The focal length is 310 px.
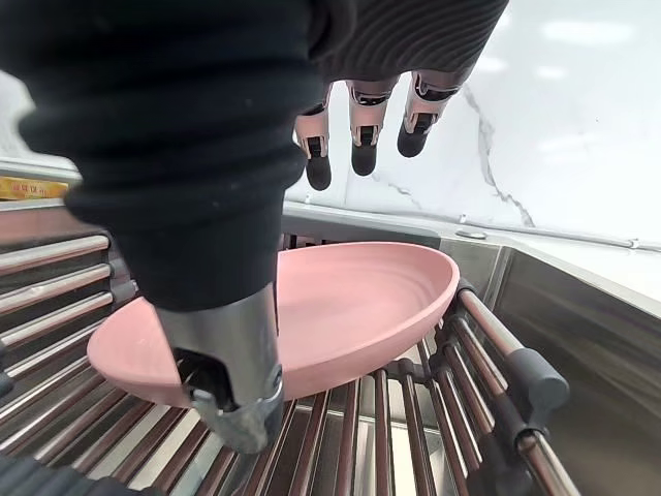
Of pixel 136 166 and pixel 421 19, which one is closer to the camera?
pixel 136 166

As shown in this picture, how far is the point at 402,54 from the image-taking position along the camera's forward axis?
0.071 meters

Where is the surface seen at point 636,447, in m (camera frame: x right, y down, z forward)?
(0.138, 0.082, 0.134)

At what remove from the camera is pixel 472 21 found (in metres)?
0.069

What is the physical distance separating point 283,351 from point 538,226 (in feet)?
1.461

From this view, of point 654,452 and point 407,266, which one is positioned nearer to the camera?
point 654,452

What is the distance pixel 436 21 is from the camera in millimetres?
64

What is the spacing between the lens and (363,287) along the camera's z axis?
235mm

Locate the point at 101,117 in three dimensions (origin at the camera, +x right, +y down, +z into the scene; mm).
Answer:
(-28, -18, 39)

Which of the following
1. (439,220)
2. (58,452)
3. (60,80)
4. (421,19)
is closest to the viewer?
(60,80)

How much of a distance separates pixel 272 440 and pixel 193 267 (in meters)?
0.064

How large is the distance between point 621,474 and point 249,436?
168 mm

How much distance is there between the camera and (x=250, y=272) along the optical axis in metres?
0.056

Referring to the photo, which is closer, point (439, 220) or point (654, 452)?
point (654, 452)

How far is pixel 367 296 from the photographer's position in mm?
226

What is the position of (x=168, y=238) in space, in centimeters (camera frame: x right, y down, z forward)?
(-2.3, -0.3, 4.6)

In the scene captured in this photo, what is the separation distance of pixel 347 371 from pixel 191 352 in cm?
5.9

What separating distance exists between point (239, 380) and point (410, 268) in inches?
6.93

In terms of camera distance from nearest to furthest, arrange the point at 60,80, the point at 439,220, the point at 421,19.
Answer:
the point at 60,80 → the point at 421,19 → the point at 439,220

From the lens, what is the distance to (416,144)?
18.4cm

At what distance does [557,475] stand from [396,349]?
0.053 metres

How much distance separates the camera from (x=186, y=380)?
70 millimetres

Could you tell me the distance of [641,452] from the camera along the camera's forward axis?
0.131 metres
